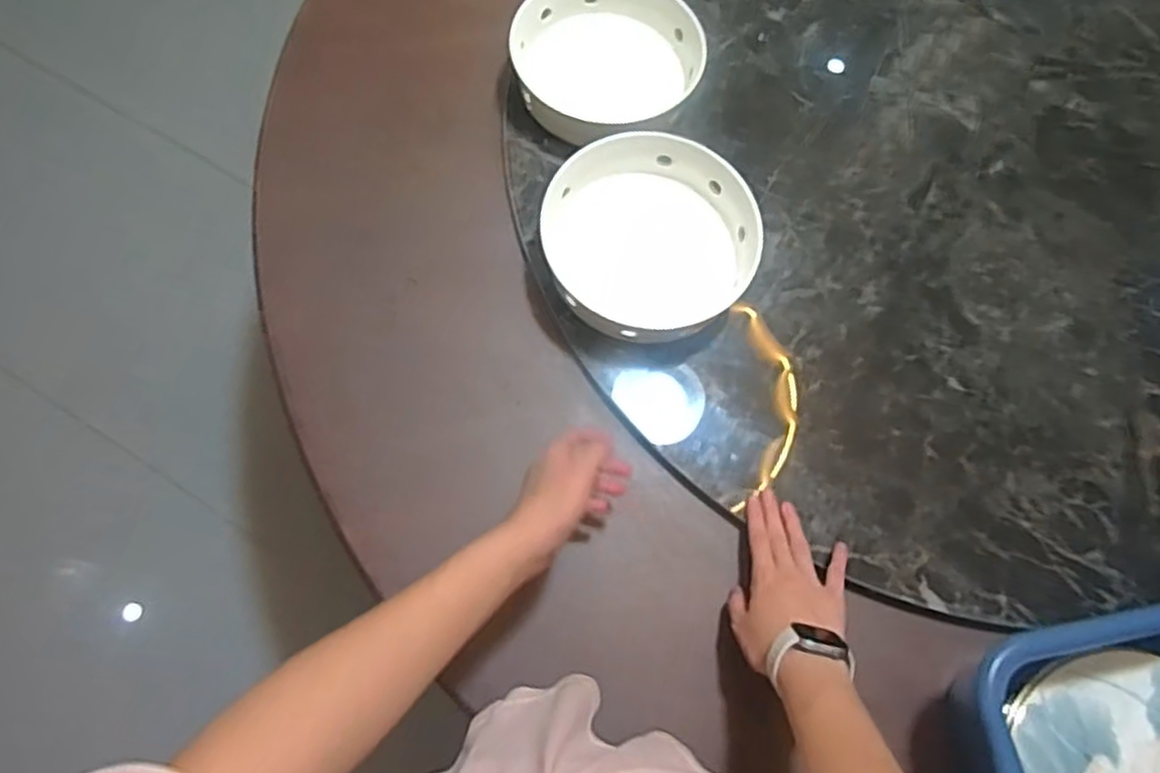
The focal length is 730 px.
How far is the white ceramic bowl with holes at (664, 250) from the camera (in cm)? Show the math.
Edges: (538, 236), (763, 236)
Actual size ≈ 25.2 cm
Size in pixels = 763 − 538 = 225 px
Distance = focal length × actual size ÷ size in pixels = 730 × 25.2 ÷ 225 = 81.8 cm
